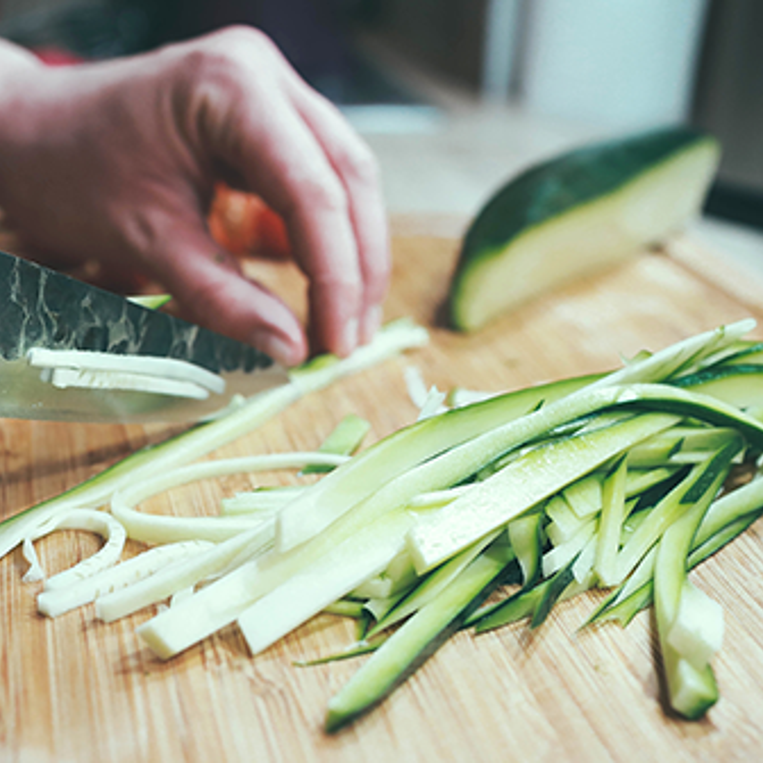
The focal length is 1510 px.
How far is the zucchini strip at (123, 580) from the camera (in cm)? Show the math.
Edges: (37, 609), (207, 541)
Real size ≈ 4.3 cm
Size in the image = √((207 − 37)² + (609 − 541)²) = 183 px
Distance = focal length × real size ÷ size in the image = 1510 × 4.3 ÷ 183 = 35.5 cm
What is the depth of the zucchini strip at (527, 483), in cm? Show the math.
Edges: (413, 563), (664, 413)
Real size ≈ 7.0 cm
Size in the image = √((664 − 413)² + (563 − 413)²) = 292 px
Distance = focal length × real size ÷ size in the image = 1510 × 7.0 ÷ 292 = 36.2 cm
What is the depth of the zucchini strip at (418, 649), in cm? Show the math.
Edges: (509, 546), (325, 730)
Real size ≈ 5.8 cm
Size in the image = √((509 − 325)² + (730 − 546)²) = 260 px
Distance = focal length × real size ÷ size in the image = 1510 × 5.8 ÷ 260 = 33.7 cm
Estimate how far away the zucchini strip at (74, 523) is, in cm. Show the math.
Edges: (22, 579), (126, 532)
Real size ≈ 2.8 cm
Size in the image = √((126 − 22)² + (579 − 532)²) = 114 px
Distance = focal length × real size ÷ size in the image = 1510 × 2.8 ÷ 114 = 37.1 cm
